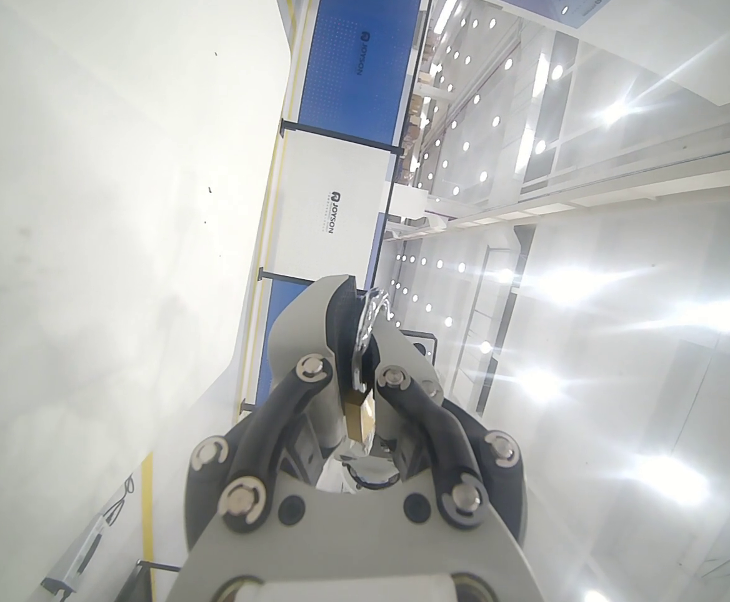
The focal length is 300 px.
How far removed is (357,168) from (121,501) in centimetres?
286.6

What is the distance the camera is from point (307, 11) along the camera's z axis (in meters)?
2.518

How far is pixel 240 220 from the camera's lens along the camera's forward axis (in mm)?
483

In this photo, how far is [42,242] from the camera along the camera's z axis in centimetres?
15.5

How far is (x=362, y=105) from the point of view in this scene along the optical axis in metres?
2.693

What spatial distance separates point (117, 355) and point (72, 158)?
15.9 centimetres

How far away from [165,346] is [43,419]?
157mm

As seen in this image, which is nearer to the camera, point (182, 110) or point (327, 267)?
point (182, 110)

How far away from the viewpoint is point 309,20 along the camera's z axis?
8.313ft

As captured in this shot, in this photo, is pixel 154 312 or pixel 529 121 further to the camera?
pixel 529 121

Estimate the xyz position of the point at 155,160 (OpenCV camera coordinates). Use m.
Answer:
(-0.172, -0.116, 0.240)

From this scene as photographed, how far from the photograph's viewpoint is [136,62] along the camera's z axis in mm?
190

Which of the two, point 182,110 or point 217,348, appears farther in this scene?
point 217,348

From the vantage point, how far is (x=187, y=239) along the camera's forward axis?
326 mm

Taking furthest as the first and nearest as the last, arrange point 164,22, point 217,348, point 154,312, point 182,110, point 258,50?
point 217,348, point 258,50, point 154,312, point 182,110, point 164,22

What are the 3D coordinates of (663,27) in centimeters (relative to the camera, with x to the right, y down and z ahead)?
(263.7, -242.2, 225.8)

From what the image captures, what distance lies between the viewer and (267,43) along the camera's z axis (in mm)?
403

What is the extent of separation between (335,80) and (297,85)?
34.8 centimetres

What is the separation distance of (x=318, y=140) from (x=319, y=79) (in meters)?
0.514

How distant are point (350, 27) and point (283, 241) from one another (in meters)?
1.993

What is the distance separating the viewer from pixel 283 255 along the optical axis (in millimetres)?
3005

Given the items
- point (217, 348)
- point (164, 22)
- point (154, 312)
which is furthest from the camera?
point (217, 348)

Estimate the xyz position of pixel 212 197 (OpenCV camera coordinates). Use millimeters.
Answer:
(-186, -127, 363)
